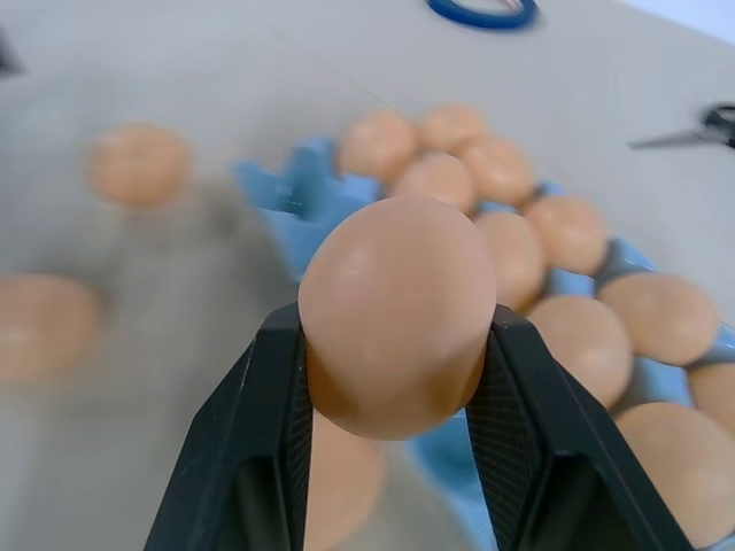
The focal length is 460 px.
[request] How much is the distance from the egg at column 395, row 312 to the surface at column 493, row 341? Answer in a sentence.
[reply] The estimated distance from the surface at column 493, row 341 to the egg at column 395, row 312 is 0.7 in.
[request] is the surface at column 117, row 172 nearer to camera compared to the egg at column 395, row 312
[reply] Nope.
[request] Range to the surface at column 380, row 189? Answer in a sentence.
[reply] The range from the camera to the surface at column 380, row 189 is 9.3 in.
